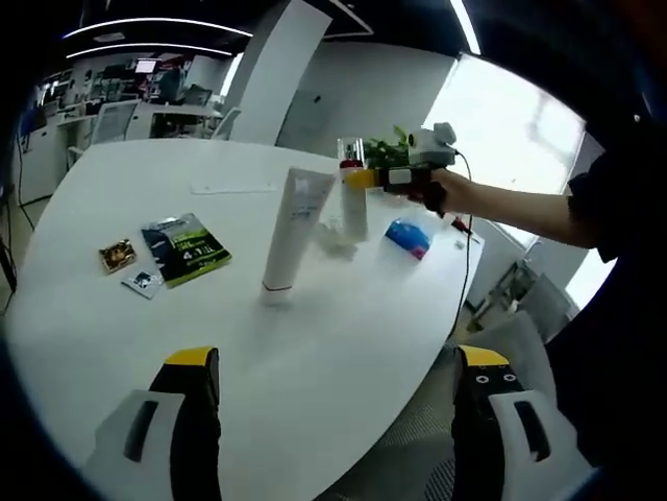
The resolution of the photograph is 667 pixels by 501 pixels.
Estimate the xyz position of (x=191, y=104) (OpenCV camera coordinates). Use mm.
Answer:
(-2163, -2143, 2170)

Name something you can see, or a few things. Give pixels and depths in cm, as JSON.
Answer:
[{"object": "white table", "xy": [345, 335], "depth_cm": 29.9}]

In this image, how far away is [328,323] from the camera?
0.306 metres

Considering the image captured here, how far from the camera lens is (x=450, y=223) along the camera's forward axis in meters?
1.289

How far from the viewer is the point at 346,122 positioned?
276.4 centimetres

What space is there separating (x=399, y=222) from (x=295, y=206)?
482 mm

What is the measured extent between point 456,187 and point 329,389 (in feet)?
1.090

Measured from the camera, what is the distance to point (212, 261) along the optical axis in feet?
0.978

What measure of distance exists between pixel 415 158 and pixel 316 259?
0.846 feet

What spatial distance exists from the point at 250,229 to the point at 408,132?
2.563 metres

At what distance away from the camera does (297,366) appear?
230 millimetres

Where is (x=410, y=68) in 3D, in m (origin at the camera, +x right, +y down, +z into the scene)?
(0.948, -2.381, 2.035)

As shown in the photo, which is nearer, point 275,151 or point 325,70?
point 275,151

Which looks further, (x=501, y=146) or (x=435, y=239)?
(x=501, y=146)

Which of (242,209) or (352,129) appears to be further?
(352,129)

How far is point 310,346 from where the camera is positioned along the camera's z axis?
0.859 feet

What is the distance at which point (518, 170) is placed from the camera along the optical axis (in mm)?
1627

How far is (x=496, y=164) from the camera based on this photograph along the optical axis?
1.780 m
